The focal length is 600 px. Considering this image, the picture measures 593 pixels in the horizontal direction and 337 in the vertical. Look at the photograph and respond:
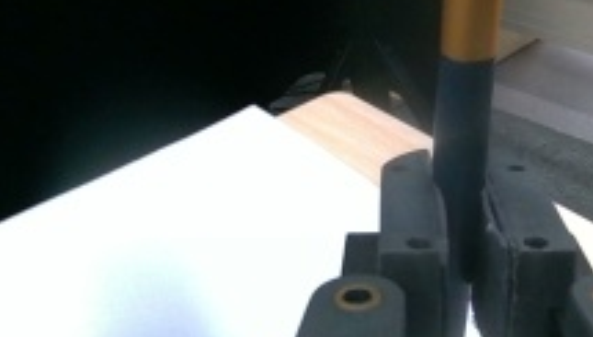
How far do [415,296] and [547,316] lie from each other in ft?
0.057

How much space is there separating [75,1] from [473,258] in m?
0.791

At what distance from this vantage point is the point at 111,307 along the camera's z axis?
426mm

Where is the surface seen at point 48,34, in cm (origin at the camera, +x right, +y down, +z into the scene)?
(-29.6, -16.3, 78.7)

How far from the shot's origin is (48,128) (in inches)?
32.65

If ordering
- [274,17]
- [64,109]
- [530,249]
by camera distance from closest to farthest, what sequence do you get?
[530,249], [64,109], [274,17]

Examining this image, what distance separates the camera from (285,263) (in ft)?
1.402

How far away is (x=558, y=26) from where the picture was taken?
1.447 m

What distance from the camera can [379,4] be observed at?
1.099 metres

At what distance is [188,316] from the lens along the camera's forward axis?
16.02 inches

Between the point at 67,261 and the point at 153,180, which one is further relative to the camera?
the point at 153,180

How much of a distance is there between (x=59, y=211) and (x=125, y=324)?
0.524 ft

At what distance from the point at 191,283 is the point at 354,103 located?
0.923 ft

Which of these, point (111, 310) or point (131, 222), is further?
point (131, 222)

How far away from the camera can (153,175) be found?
550 mm

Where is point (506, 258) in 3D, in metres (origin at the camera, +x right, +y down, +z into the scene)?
(0.027, 0.012, 0.074)

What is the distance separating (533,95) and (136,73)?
1.269m

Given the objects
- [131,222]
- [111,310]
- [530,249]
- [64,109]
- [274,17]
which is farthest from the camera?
[274,17]

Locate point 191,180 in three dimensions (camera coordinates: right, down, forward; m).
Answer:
(-0.086, 0.010, 0.531)

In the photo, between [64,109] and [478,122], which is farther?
[64,109]

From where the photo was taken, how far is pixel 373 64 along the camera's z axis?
1154 millimetres

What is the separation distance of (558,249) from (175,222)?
17.27 inches

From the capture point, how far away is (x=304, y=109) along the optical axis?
642 millimetres
